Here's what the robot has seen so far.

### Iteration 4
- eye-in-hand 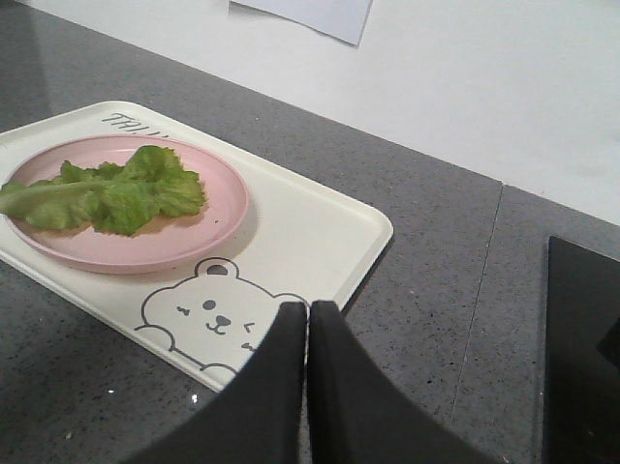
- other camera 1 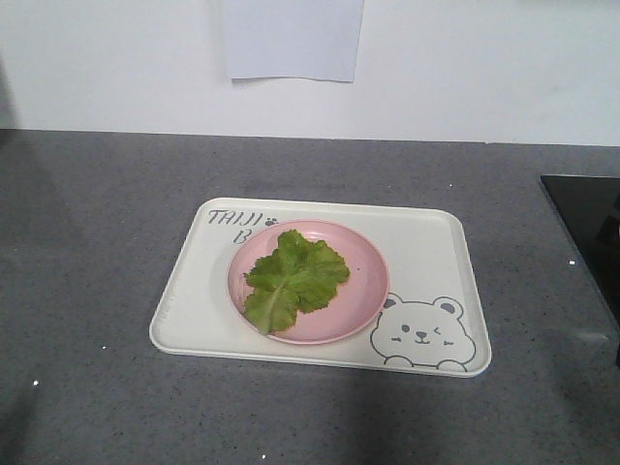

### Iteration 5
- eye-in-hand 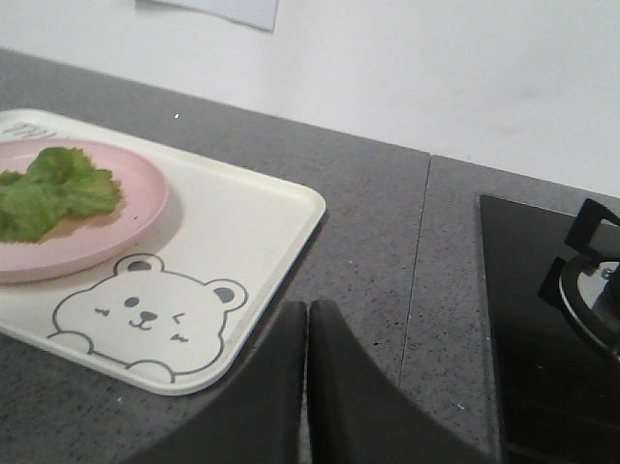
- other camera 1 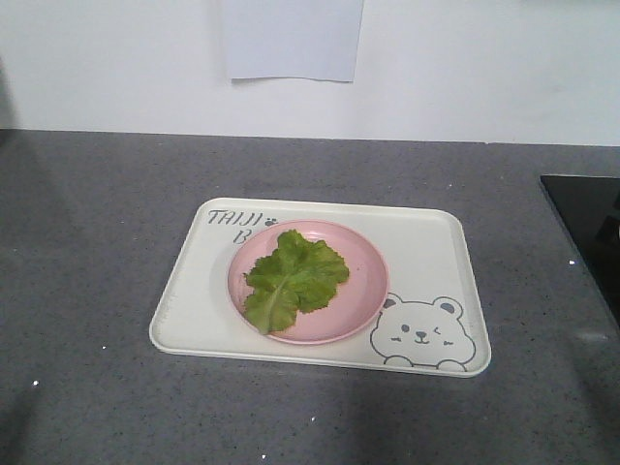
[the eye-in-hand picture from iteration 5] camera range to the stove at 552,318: 38.7 centimetres
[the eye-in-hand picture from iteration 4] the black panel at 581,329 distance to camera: 43.2 centimetres
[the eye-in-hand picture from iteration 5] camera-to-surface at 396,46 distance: 61.2 centimetres
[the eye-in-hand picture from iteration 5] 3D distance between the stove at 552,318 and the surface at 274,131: 40.8 centimetres
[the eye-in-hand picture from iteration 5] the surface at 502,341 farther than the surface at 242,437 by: 29.2 centimetres
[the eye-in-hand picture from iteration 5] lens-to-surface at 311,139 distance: 64.2 centimetres
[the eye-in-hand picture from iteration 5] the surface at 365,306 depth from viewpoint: 37.3 centimetres
